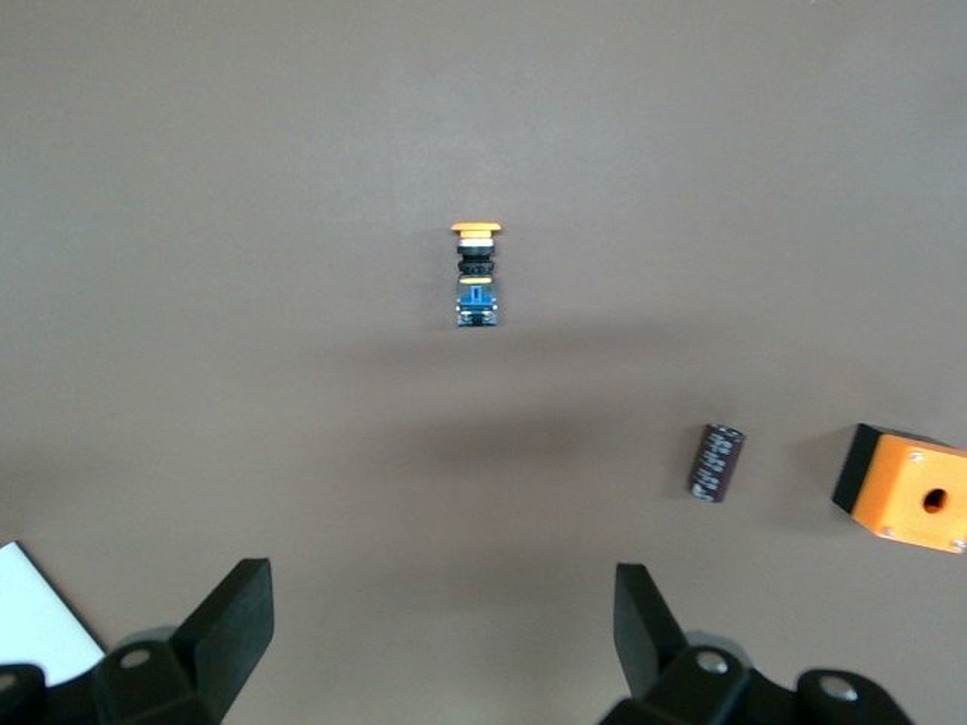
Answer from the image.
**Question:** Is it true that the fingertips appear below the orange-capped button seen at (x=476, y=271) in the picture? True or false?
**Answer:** true

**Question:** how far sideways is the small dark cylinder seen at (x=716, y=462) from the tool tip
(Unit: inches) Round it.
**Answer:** right 8 inches

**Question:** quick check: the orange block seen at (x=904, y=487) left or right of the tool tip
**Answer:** right

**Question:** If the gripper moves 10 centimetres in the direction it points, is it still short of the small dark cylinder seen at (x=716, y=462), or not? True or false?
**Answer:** true

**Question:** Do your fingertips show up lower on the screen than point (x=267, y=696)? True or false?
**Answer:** false

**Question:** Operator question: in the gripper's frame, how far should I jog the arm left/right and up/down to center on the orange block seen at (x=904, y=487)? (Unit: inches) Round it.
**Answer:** right 13 inches, down 3 inches

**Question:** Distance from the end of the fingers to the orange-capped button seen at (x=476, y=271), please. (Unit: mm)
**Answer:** 316 millimetres

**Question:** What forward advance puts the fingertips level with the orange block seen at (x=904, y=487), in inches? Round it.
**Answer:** 11 inches

